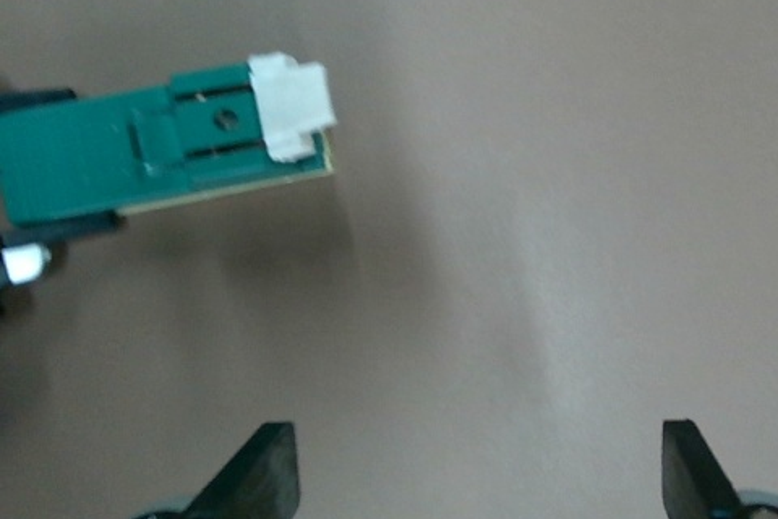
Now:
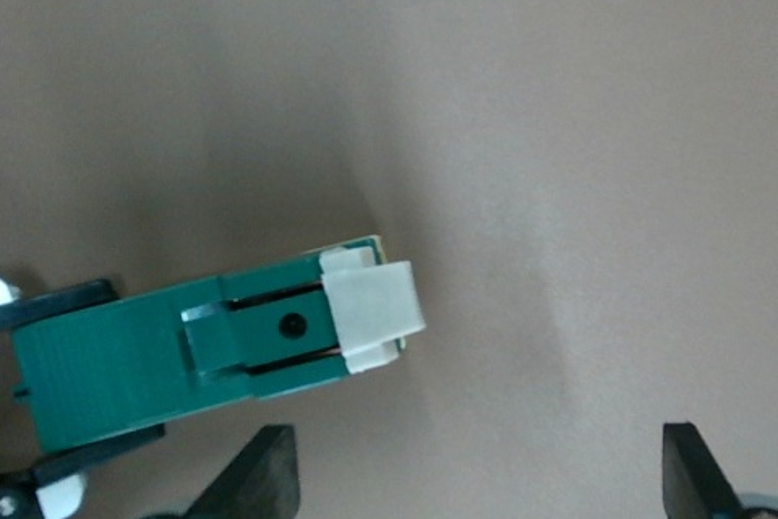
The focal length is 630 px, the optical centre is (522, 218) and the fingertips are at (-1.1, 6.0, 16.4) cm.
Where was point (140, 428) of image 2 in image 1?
[93, 211]
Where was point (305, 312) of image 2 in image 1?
[236, 109]
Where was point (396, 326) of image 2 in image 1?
[310, 116]
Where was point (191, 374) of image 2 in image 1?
[139, 164]
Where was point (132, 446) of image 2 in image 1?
[86, 230]
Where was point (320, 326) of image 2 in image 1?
[248, 120]
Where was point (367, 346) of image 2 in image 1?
[285, 134]
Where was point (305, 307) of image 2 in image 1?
[236, 104]
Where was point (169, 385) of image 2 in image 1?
[119, 173]
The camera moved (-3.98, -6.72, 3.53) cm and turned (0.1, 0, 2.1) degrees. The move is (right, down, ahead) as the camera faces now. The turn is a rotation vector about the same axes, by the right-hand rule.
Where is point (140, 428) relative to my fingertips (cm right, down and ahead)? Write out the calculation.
Same point in image 1: (93, 211)
Lens distortion: small
Corrected for the turn = (93, 211) rotated by (-0.1, 0, -2.1) degrees = (93, 228)
Shift in y = 228 - 428 = -200 px
Pixels from centre = 228 - 218 = 10 px
Depth = (focal length × move down - pixels from centre × move ahead) / shift = (630 × (-6.72) - 10 × 3.53) / (-200) = (-4233.6 - 35.3) / (-200) = -4268.9 / (-200) = 21.3 cm
Right of the camera ≈ -13.1 cm
Down from the camera ≈ 7.3 cm
Offset = (right, down, depth) - fingertips = (-13.1, 7.3, 21.3) - (-1.1, 6.0, 16.4) = (-12.0, 1.3, 4.9) cm
If I closed now, would that point be between the fingertips? no
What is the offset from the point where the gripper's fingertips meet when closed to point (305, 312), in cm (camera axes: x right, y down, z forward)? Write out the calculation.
Same point in image 1: (236, 109)
Lens distortion: small
Corrected for the turn = (236, 109) rotated by (-0.1, 0, -2.1) degrees = (232, 121)
Shift in y = 121 - 312 = -191 px
Pixels from centre = 121 - 218 = -97 px
Depth = (focal length × move down - pixels from centre × move ahead) / shift = (630 × (-6.72) - (-97) × 3.53) / (-191) = (-4233.6 - (-342.41)) / (-191) = -3891.19 / (-191) = 20.4 cm
Right of the camera = (x - centre x) × depth / focal length = (305 - 522) × 20.4 / 630 = -7.0 cm
Down from the camera = (y - centre y) × depth / focal length = (312 - 218) × 20.4 / 630 = 3.0 cm
Offset = (right, down, depth) - fingertips = (-7.0, 3.0, 20.4) - (-1.1, 6.0, 16.4) = (-5.9, -3.0, 4.0) cm
If I closed now, would that point be between the fingertips? no
